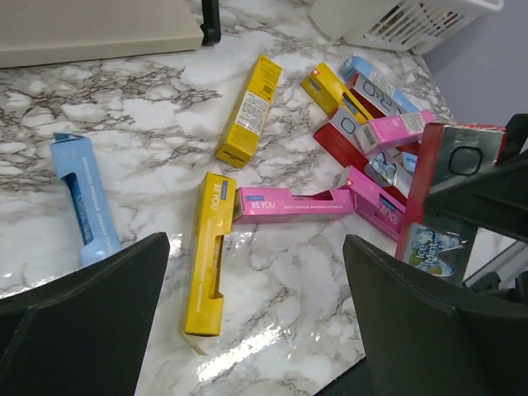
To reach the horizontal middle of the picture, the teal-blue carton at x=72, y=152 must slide right.
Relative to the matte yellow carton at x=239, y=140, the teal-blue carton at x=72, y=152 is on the left in the image.
